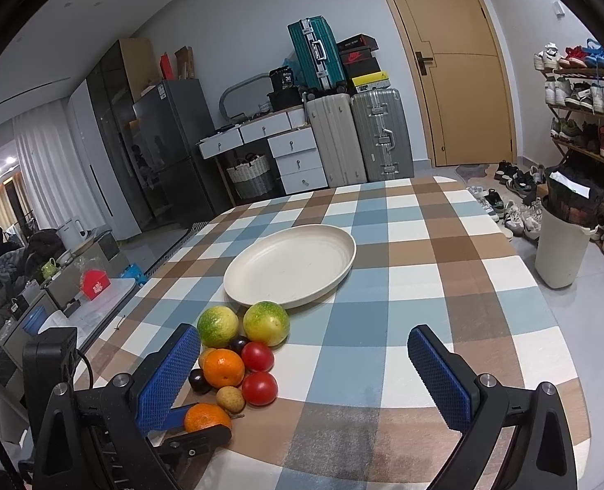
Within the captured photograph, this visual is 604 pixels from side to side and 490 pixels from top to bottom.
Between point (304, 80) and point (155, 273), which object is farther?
point (304, 80)

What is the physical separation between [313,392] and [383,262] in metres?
0.206

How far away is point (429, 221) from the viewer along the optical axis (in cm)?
39.7

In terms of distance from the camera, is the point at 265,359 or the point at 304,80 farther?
the point at 304,80

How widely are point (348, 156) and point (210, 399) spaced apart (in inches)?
69.88

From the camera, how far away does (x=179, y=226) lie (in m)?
2.587

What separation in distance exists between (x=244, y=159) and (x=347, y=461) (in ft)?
7.337

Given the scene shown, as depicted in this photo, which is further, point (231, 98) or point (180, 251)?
point (231, 98)

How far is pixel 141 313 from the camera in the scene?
40.0 cm

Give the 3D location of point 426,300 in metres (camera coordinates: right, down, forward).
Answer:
(0.140, 0.061, 0.255)

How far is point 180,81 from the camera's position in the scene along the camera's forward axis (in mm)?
1796

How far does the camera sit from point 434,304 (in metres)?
0.246

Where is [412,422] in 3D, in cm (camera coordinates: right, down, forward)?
(8.7, 13.7, 14.6)

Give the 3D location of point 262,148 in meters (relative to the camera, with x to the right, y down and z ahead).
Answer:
(-0.332, -0.826, 2.017)

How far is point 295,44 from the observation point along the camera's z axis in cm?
138.4

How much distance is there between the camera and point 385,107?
144.8 cm

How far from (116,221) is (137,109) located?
168.9 cm

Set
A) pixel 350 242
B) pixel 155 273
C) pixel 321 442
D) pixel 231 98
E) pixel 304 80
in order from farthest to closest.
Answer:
1. pixel 231 98
2. pixel 304 80
3. pixel 155 273
4. pixel 350 242
5. pixel 321 442

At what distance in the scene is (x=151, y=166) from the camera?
2.210m

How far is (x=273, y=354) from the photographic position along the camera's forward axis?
0.824 ft

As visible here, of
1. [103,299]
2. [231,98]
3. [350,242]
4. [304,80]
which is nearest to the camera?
[350,242]

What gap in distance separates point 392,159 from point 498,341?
167.9 cm

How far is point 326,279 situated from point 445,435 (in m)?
0.250
